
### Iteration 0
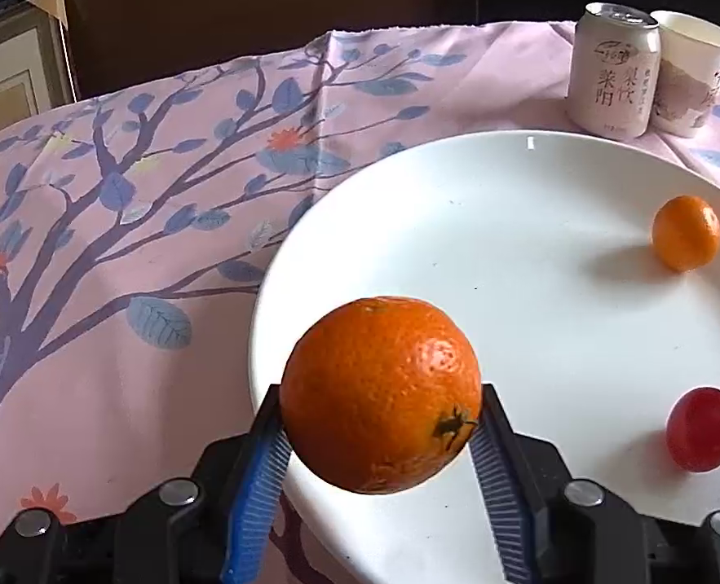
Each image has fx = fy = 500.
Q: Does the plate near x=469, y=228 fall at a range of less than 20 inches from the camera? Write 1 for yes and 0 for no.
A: 1

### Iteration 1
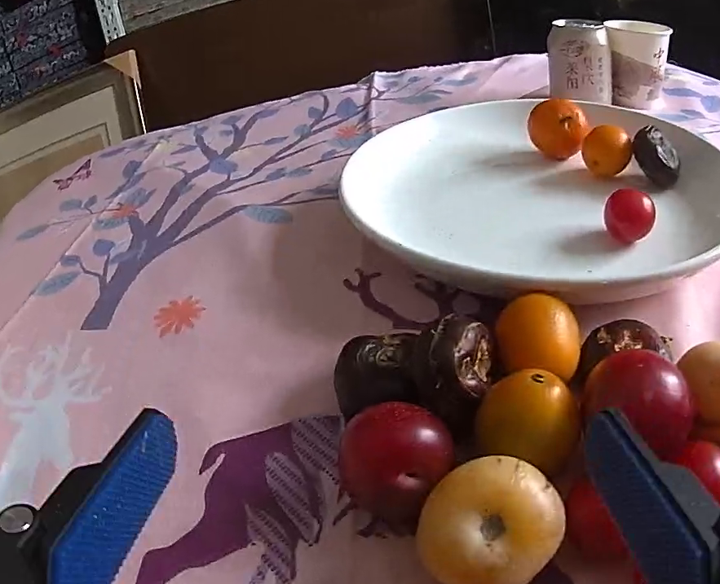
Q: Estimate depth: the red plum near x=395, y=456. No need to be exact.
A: 6 inches
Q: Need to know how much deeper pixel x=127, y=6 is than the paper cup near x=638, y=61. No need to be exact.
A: 24 inches
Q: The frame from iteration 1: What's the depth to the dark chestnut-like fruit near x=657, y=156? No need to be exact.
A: 11 inches
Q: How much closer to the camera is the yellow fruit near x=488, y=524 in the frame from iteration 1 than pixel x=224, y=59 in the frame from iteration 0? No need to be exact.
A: 32 inches

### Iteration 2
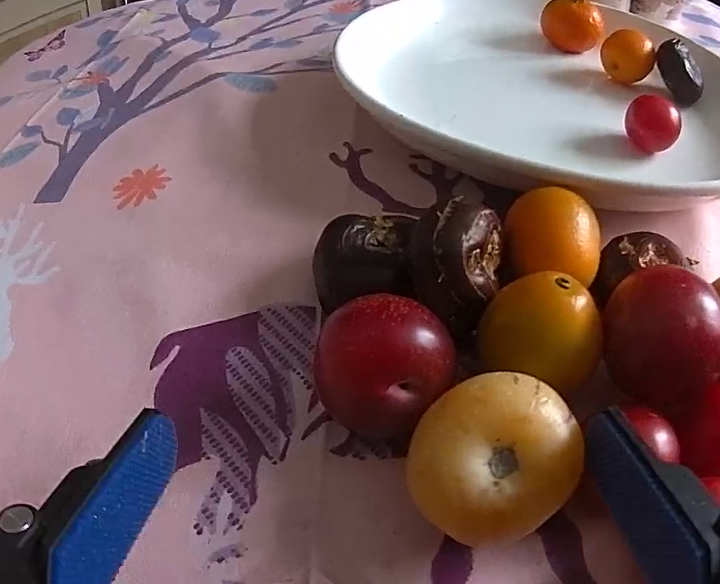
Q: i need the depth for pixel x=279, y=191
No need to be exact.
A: 9 inches
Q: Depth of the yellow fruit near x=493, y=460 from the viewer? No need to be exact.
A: 4 inches

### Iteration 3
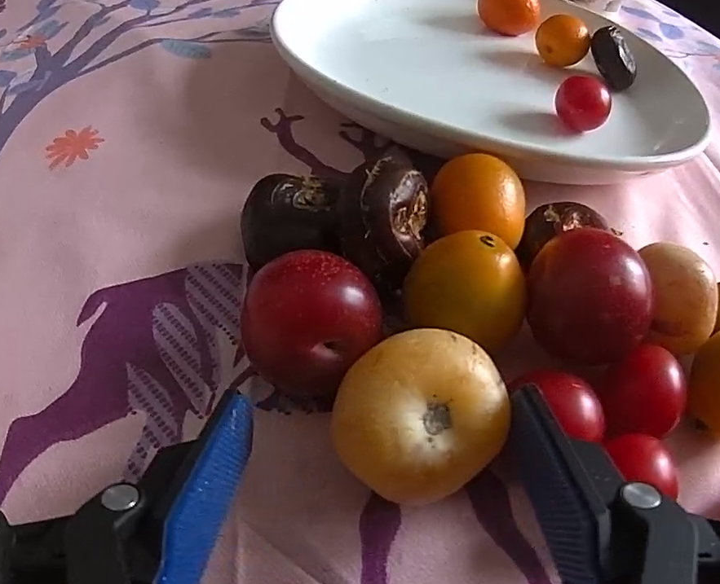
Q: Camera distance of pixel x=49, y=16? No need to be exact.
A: 13 inches
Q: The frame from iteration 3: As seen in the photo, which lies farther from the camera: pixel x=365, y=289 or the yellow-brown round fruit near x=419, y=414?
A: pixel x=365, y=289
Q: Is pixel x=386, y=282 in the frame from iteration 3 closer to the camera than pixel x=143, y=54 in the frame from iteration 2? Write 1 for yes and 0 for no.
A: 1
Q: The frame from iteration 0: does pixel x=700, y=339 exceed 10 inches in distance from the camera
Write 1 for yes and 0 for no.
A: 0
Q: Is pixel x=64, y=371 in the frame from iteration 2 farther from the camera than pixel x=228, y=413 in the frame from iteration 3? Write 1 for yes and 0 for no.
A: 1
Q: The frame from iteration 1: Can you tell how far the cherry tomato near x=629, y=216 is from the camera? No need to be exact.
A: 9 inches
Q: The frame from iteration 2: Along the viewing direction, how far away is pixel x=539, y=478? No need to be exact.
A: 4 inches
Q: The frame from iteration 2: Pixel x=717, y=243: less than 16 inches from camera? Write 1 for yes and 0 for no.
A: 1
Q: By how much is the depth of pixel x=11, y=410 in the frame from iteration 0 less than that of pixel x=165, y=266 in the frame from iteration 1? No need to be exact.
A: 5 inches
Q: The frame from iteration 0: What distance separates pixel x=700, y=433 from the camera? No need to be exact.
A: 5 inches
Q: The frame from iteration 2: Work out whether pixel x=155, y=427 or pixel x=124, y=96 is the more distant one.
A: pixel x=124, y=96
